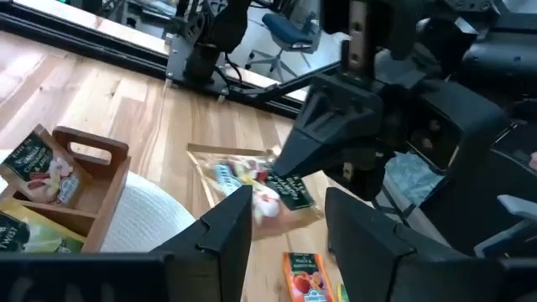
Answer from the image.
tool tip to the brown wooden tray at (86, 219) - 0.216 m
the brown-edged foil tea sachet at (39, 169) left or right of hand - Left
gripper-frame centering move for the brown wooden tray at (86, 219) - 0.171 m to the left, 0.079 m down
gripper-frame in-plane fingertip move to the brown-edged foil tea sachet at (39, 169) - 0.218 m to the left, 0.041 m down
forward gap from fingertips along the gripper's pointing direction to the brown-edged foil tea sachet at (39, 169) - 0.125 m
